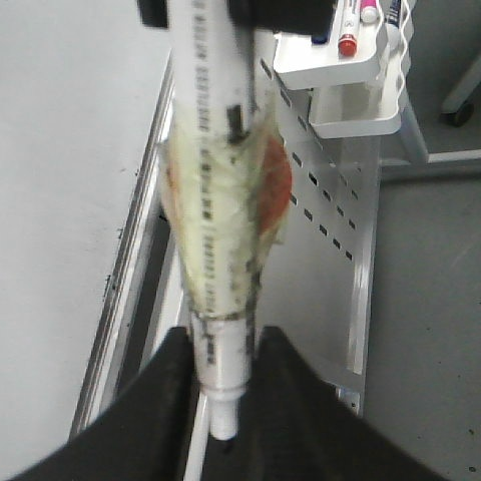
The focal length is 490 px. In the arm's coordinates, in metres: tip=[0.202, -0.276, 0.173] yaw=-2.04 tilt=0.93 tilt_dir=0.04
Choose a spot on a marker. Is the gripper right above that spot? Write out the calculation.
Marker: pixel (348, 42)
Spot straight below the gripper: (223, 360)
Error right in the picture ≈ -0.017 m (measured in the arm's xy plane; from this camera angle, the point appears right of the landing spot)
Error up in the picture ≈ 0.283 m
Picture right, in the arm's axes = (cos(yaw), sin(yaw)) = (cos(-2.04), sin(-2.04)) = (-0.452, -0.892)
Picture up, in the arm's axes = (-sin(yaw), cos(yaw)) = (0.892, -0.452)
Move = error right × picture right + error up × picture up = -0.017 × (-0.452, -0.892) + 0.283 × (0.892, -0.452) = (0.260, -0.113) m
Target = tip + move = (0.202, -0.276) + (0.260, -0.113) = (0.462, -0.389) m
Distance to move = √(0.260² + (-0.113)²) = 0.283 m
Lined up (within 0.02 m)? 0.283 ≥ 0.02, so no
